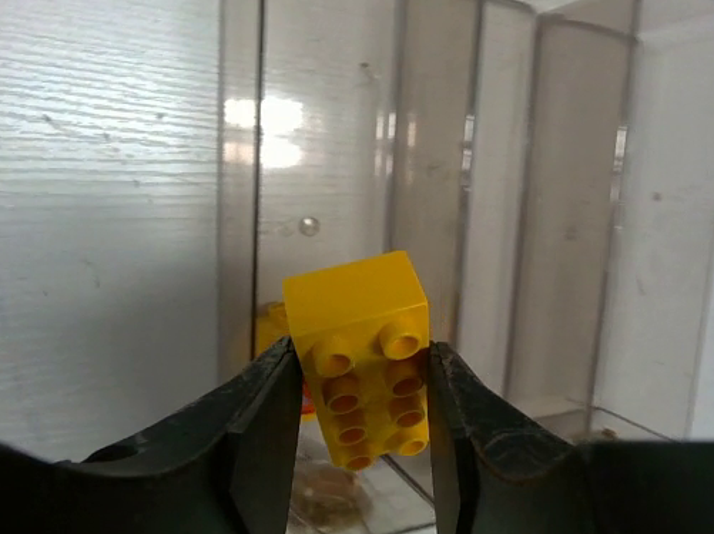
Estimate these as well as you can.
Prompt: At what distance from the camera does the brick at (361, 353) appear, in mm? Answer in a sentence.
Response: The brick at (361, 353) appears at a camera distance of 130 mm.

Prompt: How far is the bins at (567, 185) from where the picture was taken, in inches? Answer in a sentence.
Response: Looking through the camera, the bins at (567, 185) is about 12.0 in away.

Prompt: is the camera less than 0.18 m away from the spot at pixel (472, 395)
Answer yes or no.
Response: yes

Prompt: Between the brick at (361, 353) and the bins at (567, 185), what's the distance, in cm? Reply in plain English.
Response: Straight-line distance, the brick at (361, 353) to the bins at (567, 185): 22.0 cm.

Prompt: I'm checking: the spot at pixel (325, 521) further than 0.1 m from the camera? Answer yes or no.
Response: yes

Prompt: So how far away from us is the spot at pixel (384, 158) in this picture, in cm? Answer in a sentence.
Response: In this image, the depth of the spot at pixel (384, 158) is roughly 25.7 cm.

